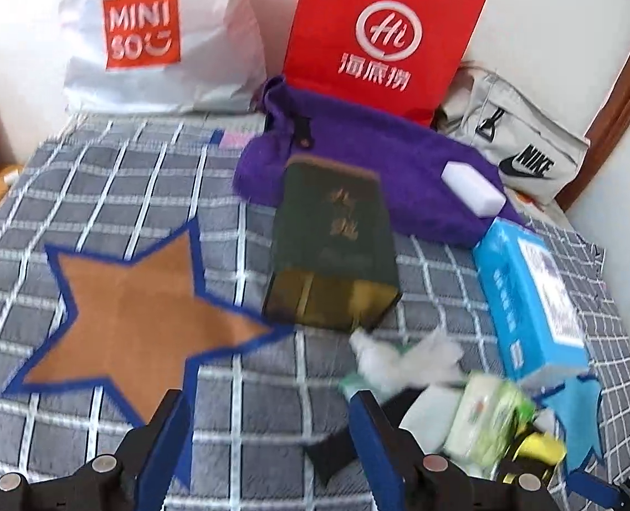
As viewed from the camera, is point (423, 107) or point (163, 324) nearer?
point (163, 324)

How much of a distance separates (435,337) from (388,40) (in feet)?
1.207

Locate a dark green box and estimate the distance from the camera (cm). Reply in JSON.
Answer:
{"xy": [331, 247], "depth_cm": 20.6}

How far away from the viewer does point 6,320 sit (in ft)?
0.522

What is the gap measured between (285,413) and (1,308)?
0.707 feet

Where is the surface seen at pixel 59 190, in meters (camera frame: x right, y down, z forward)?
(-0.231, -0.071, 0.248)

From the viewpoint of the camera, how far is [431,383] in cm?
20.6

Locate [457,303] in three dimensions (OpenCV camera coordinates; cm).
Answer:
(13.5, 4.0, 30.0)

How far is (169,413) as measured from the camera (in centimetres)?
8.5

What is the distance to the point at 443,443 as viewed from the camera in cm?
17.7

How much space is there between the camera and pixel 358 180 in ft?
0.865

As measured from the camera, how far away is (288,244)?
0.657 feet

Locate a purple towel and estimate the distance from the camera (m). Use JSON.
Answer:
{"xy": [375, 159], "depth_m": 0.417}

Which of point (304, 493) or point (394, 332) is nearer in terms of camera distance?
point (304, 493)

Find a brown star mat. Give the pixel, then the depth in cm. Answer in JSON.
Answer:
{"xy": [142, 314], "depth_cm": 20.3}

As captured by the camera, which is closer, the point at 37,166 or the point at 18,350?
the point at 18,350

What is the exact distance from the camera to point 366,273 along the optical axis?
201 millimetres

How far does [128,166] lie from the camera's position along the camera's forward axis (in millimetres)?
292

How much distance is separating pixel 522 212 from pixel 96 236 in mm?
586

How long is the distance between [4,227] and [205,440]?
25.0 cm

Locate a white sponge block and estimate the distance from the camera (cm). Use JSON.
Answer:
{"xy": [475, 186], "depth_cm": 40.5}
